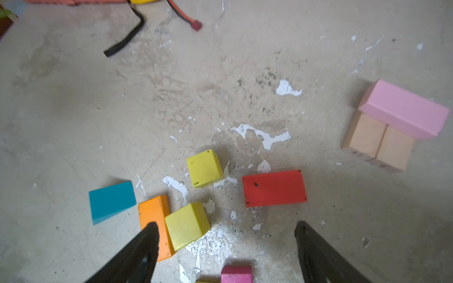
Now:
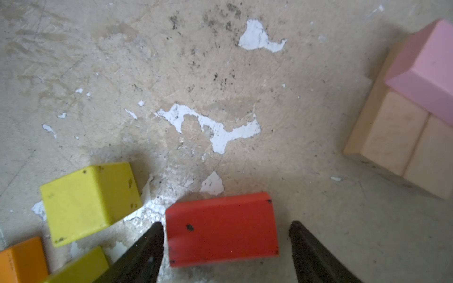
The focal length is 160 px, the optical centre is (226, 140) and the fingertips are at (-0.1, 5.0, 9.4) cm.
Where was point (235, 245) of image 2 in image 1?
[282, 194]
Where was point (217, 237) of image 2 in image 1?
[271, 190]
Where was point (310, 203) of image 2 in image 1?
[324, 178]
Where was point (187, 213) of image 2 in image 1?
[254, 177]
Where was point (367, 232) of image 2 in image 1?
[362, 195]
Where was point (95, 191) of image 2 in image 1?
[213, 160]
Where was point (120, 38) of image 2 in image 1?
[211, 91]
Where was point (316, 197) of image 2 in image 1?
[327, 174]
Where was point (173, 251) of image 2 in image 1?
[247, 197]
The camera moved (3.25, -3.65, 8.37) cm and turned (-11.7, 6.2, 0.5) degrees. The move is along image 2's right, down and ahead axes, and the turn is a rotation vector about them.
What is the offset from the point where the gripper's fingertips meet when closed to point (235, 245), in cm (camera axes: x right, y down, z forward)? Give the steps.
Match in image 1: (282, 194)
Lens distortion: small
Without the rotation = (282, 194) rotated by (11.7, -6.2, -0.5) degrees = (261, 158)
Disparity in y = 158 − 245 = -87 px
Pixels from centre = 158 − 140 = 18 px
Depth = (focal length × move down − pixels from centre × move ahead) ÷ disparity = (160 × (-3.65) − 18 × 8.37) ÷ (-87) = (-584 − 150.66) ÷ (-87) = -734.66 ÷ (-87) = 8.4 cm
Right of the camera ≈ 0.5 cm
Down from the camera ≈ 5.2 cm
Offset = (right, down, depth) − fingertips = (0.5, 5.2, 8.4) − (-0.1, 5.0, 9.4) = (0.6, 0.2, -1.0) cm
Between the fingers? yes
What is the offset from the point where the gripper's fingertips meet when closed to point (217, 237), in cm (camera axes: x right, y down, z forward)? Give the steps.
Match in image 1: (271, 190)
Lens distortion: small
Without the rotation = (271, 190) rotated by (11.7, -6.2, -0.5) degrees = (252, 155)
Disparity in y = 155 − 237 = -82 px
Pixels from centre = 155 − 140 = 15 px
Depth = (focal length × move down − pixels from centre × move ahead) ÷ disparity = (160 × (-3.65) − 15 × 8.37) ÷ (-82) = (-584 − 125.55) ÷ (-82) = -709.55 ÷ (-82) = 8.7 cm
Right of the camera ≈ -0.5 cm
Down from the camera ≈ 5.0 cm
Offset = (right, down, depth) − fingertips = (-0.5, 5.0, 8.7) − (-0.1, 5.0, 9.4) = (-0.4, 0.0, -0.7) cm
Between the fingers? yes
